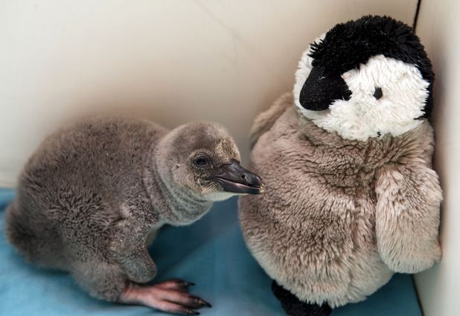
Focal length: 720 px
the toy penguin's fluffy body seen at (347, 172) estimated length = 8.7 inches
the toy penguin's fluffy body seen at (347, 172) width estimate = 5.6 inches
